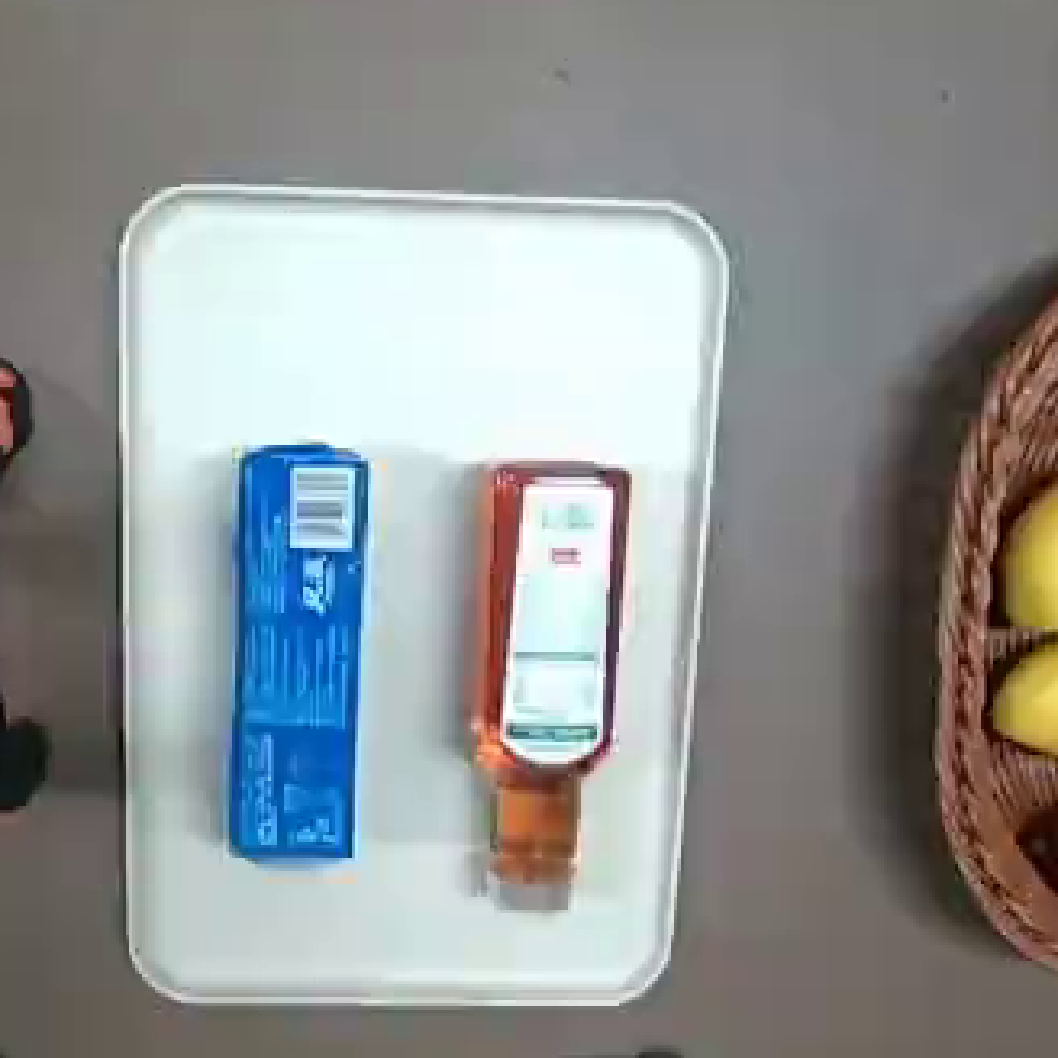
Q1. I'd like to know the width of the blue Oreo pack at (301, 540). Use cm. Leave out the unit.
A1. 5

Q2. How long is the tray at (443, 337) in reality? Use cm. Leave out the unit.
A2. 38

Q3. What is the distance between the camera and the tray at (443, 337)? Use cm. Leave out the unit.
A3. 55

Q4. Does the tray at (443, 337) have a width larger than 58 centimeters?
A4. no

